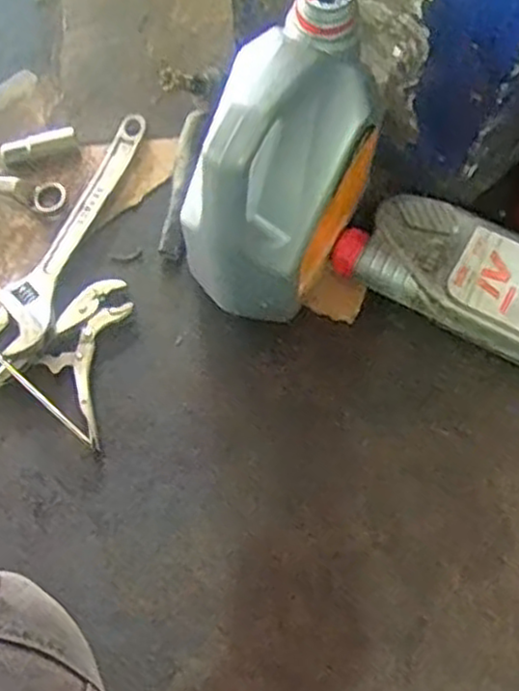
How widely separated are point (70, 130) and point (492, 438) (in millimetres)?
528

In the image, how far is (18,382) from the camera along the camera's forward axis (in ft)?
2.466

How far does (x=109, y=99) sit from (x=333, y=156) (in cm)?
33.6

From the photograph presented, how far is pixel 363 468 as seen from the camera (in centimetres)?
72.1

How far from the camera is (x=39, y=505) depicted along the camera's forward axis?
28.19 inches

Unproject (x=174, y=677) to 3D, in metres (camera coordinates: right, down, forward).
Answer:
(-0.077, 0.302, 0.671)

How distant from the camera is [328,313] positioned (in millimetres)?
775

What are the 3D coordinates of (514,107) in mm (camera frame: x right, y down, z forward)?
(207, -192, 645)

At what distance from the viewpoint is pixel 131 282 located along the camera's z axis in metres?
0.792

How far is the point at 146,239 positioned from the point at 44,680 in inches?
21.75

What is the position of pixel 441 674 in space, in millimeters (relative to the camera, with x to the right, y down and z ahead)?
(165, 298, 680)

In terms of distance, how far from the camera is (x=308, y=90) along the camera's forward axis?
56.1 cm

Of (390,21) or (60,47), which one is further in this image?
(60,47)

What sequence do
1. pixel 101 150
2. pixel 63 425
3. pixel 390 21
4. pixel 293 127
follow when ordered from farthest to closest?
1. pixel 101 150
2. pixel 63 425
3. pixel 390 21
4. pixel 293 127

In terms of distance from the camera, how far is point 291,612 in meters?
0.687

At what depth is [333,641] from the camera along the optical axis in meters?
0.683

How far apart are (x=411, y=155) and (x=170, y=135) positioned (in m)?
0.248

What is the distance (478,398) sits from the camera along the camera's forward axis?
745 mm

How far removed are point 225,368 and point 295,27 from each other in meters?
0.319

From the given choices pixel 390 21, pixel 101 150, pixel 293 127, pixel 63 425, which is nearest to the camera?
pixel 293 127

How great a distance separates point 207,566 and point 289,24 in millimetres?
464

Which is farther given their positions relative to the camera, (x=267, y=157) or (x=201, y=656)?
(x=201, y=656)

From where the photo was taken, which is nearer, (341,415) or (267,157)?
(267,157)
